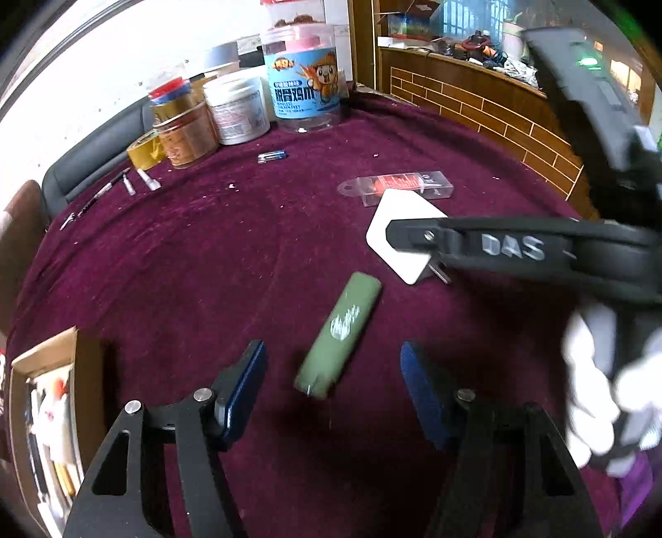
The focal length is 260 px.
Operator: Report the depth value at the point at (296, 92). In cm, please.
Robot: 26.7 cm
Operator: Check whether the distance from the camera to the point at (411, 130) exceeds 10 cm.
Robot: Yep
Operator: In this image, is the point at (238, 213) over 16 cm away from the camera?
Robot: Yep
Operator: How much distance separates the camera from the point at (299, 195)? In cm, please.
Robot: 23.1 cm
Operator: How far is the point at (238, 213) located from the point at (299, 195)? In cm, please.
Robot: 6.1 cm
